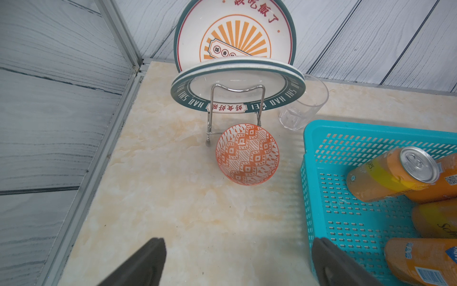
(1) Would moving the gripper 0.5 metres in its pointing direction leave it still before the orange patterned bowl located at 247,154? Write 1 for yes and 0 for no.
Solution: 0
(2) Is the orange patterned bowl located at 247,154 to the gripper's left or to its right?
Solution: right
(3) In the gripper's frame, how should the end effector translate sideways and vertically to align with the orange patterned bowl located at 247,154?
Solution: right: 0.029 metres and down: 0.069 metres
